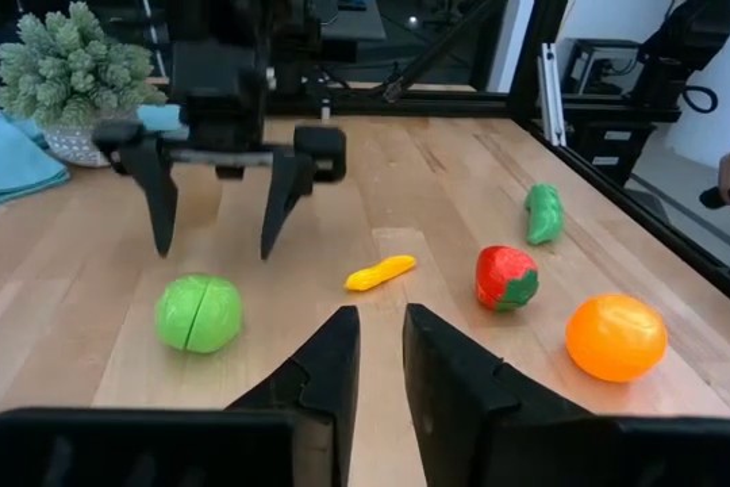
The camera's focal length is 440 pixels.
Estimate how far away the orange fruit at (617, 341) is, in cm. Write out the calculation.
Real span ≈ 5.2 cm
Edge pixels: (617, 295), (617, 382)
Apparent span = 382 - 295 = 87 px
Distance = focal length * real span / apparent span = 440 * 5.2 / 87 = 26.3 cm
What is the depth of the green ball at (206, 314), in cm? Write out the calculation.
Real span ≈ 5.0 cm
Edge pixels: (156, 314), (241, 314)
Apparent span = 241 - 156 = 85 px
Distance = focal length * real span / apparent span = 440 * 5.0 / 85 = 25.9 cm
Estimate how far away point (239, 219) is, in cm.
40.5
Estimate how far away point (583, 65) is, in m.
3.10
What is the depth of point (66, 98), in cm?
40.4
